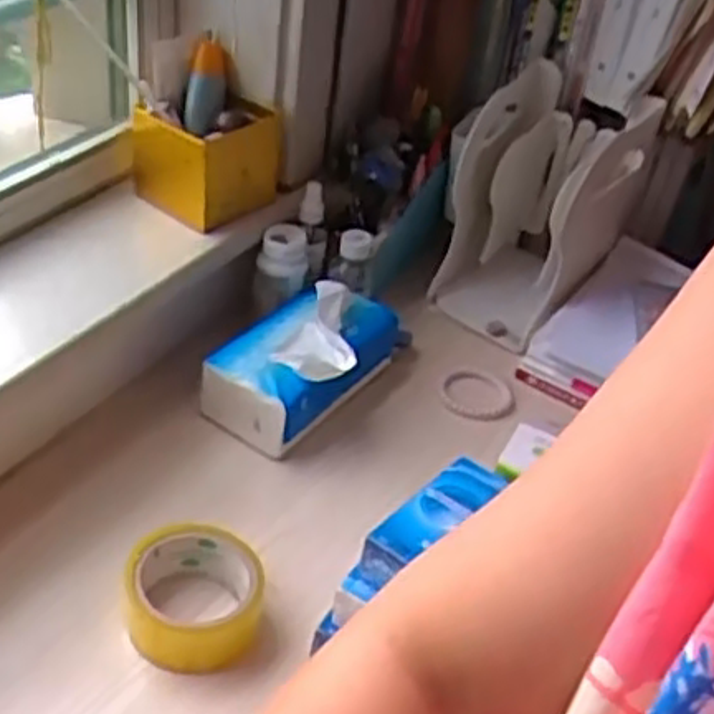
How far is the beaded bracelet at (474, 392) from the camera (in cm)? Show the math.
Edges: (441, 385), (515, 406)
Physical span ≈ 7.3 cm
Span in pixels = √((515 − 441)² + (406 − 385)²) = 77 px
Focal length ≈ 1000 px
Distance from the camera = focal length × physical span ÷ span in pixels = 1000 × 7.3 ÷ 77 = 94.8 cm
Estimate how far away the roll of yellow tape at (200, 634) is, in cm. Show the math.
Edges: (193, 523), (193, 674)
Physical span ≈ 10.9 cm
Span in pixels = 674 − 523 = 151 px
Distance from the camera = focal length × physical span ÷ span in pixels = 1000 × 10.9 ÷ 151 = 72.2 cm
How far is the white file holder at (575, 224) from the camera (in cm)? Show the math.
Edges: (648, 96), (506, 349)
Physical span ≈ 30.0 cm
Span in pixels = √((648 − 506)² + (349 − 96)²) = 290 px
Distance from the camera = focal length × physical span ÷ span in pixels = 1000 × 30.0 ÷ 290 = 103.4 cm
